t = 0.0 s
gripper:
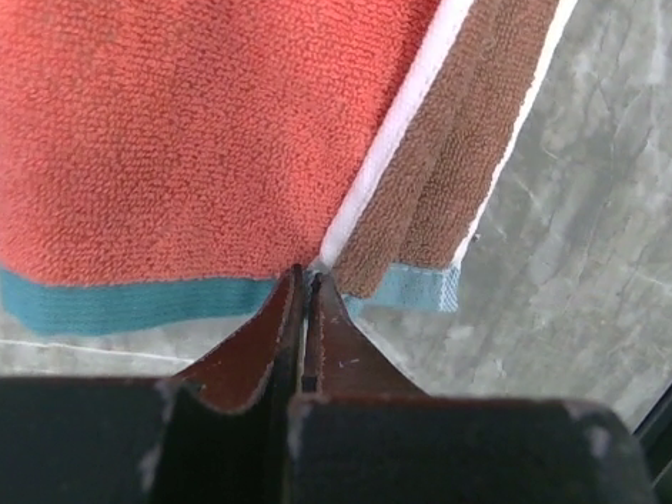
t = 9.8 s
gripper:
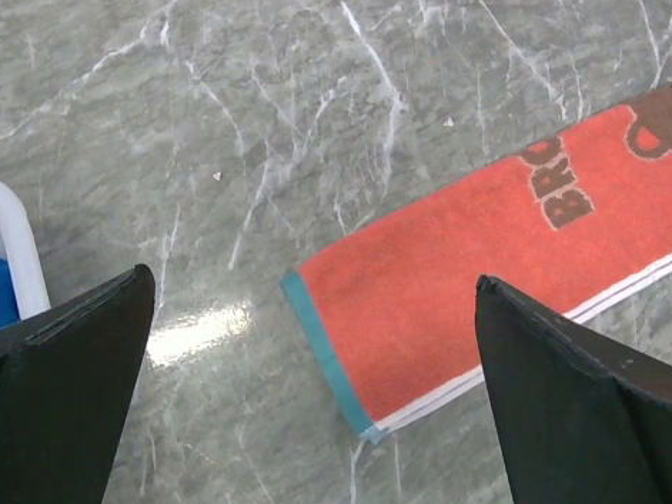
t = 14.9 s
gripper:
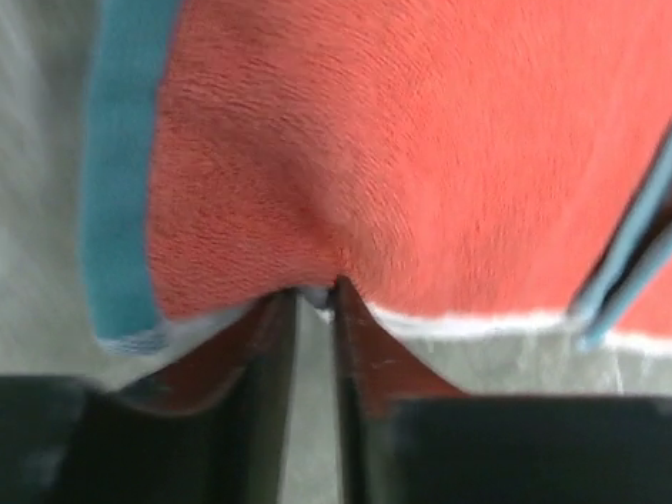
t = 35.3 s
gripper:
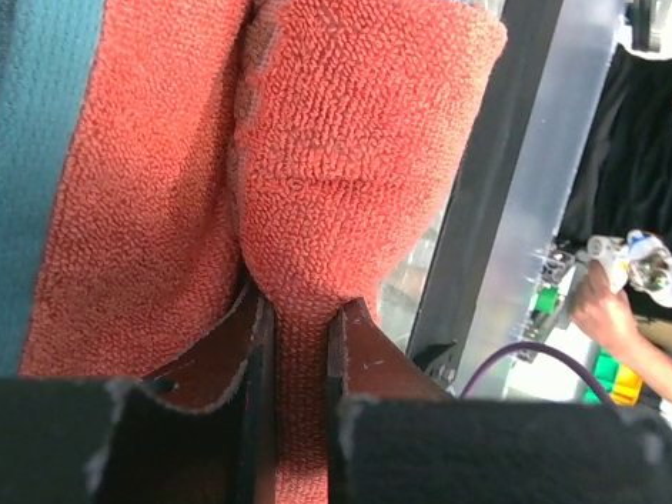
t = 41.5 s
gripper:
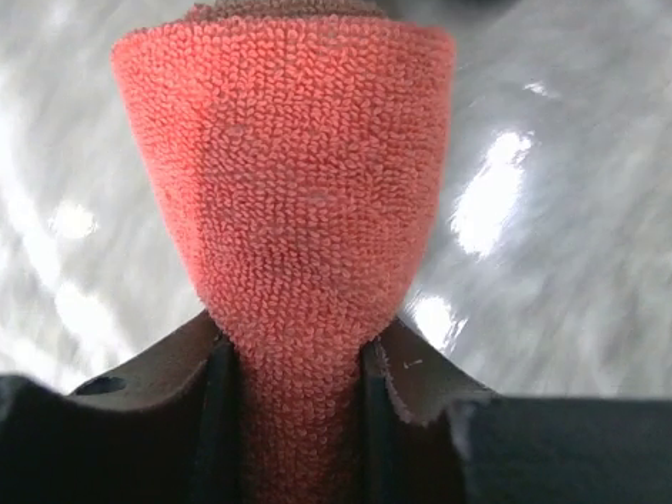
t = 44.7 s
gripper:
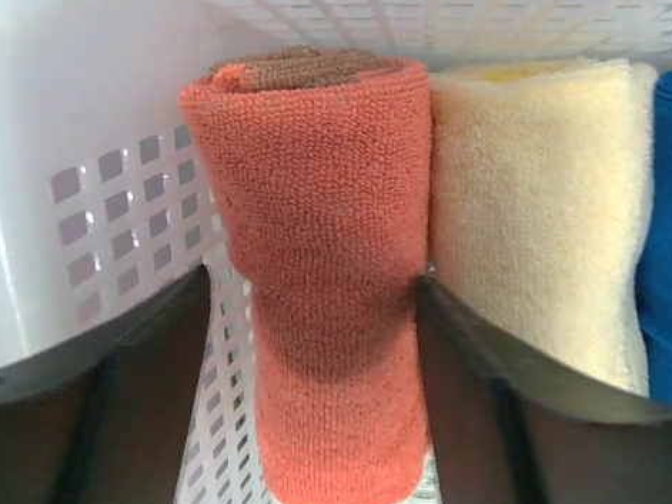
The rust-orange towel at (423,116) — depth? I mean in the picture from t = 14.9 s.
5.3 inches
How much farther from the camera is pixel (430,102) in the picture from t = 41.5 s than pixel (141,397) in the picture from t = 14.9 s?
0.9 inches
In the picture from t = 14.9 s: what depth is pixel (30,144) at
4.0 inches
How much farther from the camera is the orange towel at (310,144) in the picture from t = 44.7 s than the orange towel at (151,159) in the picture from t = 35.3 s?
0.9 inches
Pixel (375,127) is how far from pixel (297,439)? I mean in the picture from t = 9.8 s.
8.9 inches
